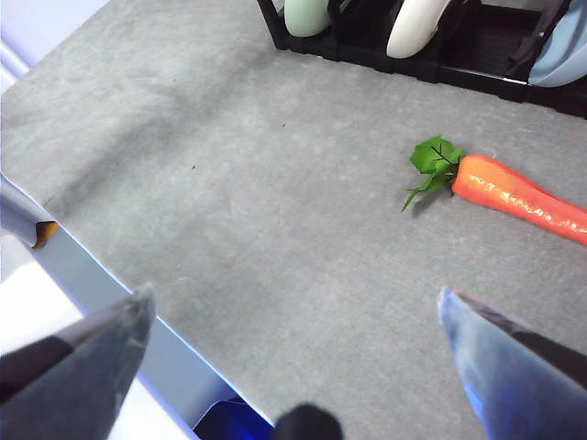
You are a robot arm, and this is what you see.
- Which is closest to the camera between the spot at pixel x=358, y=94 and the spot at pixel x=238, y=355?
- the spot at pixel x=238, y=355
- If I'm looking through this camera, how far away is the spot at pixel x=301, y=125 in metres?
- about 0.492 metres
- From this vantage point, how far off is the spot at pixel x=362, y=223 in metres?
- about 0.399 metres
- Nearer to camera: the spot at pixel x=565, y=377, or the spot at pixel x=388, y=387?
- the spot at pixel x=565, y=377
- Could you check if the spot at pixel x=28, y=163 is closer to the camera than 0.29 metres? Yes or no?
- no
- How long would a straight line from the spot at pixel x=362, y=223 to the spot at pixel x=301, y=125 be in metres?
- about 0.160 metres
